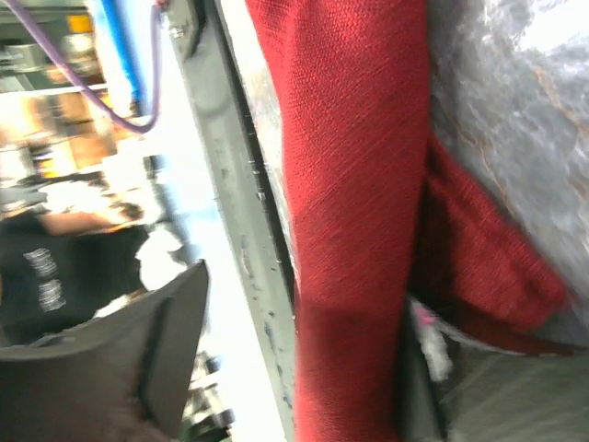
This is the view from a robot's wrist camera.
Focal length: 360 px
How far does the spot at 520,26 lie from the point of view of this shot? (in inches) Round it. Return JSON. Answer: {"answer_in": 3}
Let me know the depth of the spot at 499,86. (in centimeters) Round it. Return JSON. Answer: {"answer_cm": 9}
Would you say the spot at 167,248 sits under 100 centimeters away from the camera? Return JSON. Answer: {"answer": true}
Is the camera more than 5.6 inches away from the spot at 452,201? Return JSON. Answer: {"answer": false}
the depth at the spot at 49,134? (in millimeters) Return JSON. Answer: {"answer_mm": 3064}
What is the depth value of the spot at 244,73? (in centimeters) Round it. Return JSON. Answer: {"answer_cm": 22}
